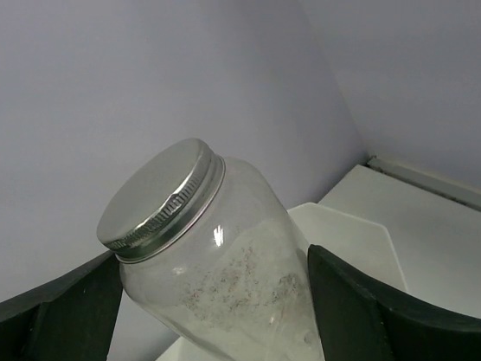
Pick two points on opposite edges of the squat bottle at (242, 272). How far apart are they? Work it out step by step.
Physical size ≈ 6.5 cm
Opposite edges: (196, 342), (285, 210)
Size in the image = sqrt((285 - 196)^2 + (342 - 210)^2) = 159 px
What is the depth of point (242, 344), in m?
0.140
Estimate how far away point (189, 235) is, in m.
0.119
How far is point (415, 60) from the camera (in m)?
0.472
